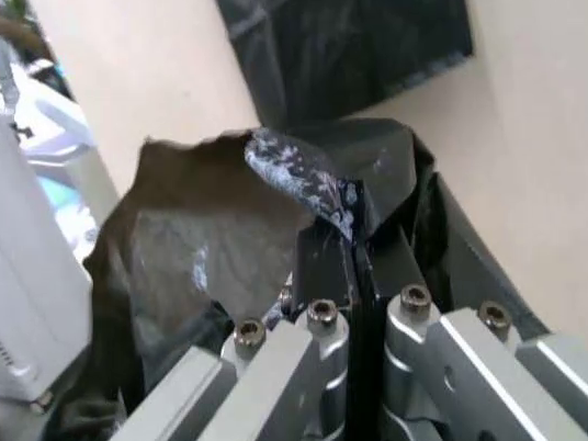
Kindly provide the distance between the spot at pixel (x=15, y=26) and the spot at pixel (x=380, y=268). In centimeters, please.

130 cm.

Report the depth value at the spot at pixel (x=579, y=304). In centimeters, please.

44 cm.

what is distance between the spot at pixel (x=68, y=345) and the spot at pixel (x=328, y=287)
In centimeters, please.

133 cm.

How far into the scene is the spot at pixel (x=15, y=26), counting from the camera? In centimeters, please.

102 cm.

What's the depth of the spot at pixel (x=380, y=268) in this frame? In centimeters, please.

10 cm.

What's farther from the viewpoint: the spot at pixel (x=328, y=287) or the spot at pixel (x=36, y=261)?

The spot at pixel (x=36, y=261).

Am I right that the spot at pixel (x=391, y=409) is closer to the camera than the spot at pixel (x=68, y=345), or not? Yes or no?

Yes.

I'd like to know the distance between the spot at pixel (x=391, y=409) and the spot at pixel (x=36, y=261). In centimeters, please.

139 cm.

